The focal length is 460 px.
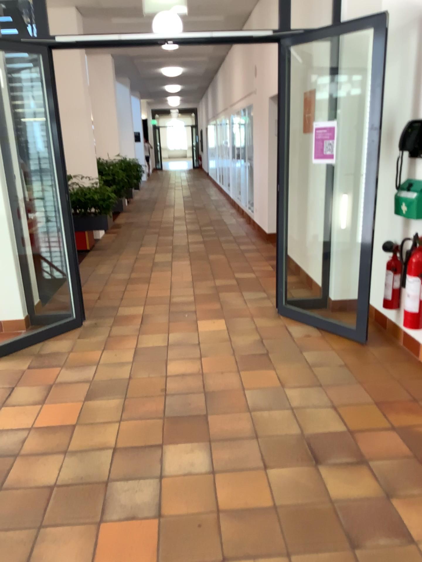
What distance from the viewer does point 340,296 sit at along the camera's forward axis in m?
4.31

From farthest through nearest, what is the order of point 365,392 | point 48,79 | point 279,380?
point 48,79 → point 279,380 → point 365,392

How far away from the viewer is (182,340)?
3824mm

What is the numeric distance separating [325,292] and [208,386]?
179 centimetres

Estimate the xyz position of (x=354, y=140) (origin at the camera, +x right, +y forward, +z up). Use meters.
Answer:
(1.20, 3.86, 1.12)

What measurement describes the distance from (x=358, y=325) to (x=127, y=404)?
1.90m

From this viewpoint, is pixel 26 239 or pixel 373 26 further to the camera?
pixel 26 239

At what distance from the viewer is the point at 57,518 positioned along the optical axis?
2.02 metres

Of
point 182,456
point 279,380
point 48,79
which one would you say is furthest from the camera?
point 48,79

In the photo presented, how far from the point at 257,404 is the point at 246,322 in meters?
1.35

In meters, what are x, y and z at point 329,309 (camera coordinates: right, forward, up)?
(1.11, 4.30, -0.32)

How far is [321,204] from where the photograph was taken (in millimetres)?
4406

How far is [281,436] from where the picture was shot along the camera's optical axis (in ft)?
8.32

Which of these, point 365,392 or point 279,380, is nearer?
point 365,392

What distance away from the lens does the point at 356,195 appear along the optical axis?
3920mm

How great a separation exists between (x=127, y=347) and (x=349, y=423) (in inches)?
72.8

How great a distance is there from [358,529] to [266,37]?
339 cm

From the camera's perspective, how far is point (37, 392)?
307cm

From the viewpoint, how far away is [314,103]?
423 cm

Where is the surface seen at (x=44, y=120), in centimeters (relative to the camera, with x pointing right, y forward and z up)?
(-131, 364, 122)

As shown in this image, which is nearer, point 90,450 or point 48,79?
point 90,450

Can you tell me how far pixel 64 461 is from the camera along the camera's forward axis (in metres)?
2.39

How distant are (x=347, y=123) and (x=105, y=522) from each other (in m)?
3.43
